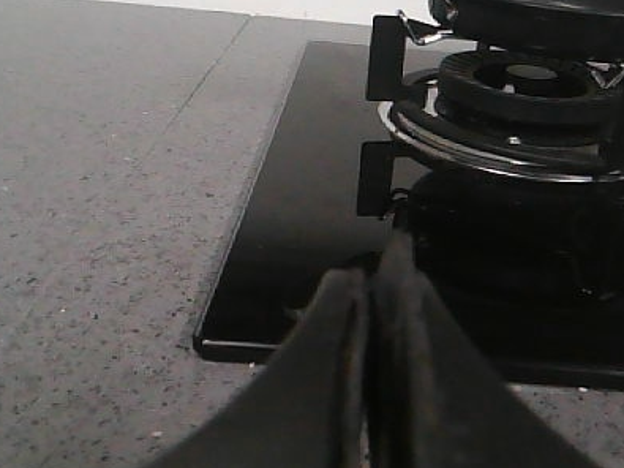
What's the depth to the surface at (172, 348), in cm? Use a full sentence.

Looking through the camera, the surface at (172, 348) is about 26.4 cm away.

The surface at (231, 279) — depth, in cm? Use a full sentence.

The camera is separated from the surface at (231, 279) by 29.7 cm.

Quick check: how far is the surface at (313, 15) from the surface at (231, 279), in cm? Use a full sentence.

Going straight from the surface at (313, 15) to the surface at (231, 279) covers 47.6 cm.

I want to know how far the surface at (433, 201) is from the camera. Use cm. Use a full sentence.

The camera is separated from the surface at (433, 201) by 36.2 cm.

Report the depth value at the surface at (411, 155). Use cm. Use a full sentence.

The estimated depth of the surface at (411, 155) from the camera is 40.7 cm.

Estimate the true distance between the surface at (411, 155) and the surface at (433, 201). Use cm. Use a full sentence.

Measured point to point, the surface at (411, 155) and the surface at (433, 201) are 5.3 cm apart.

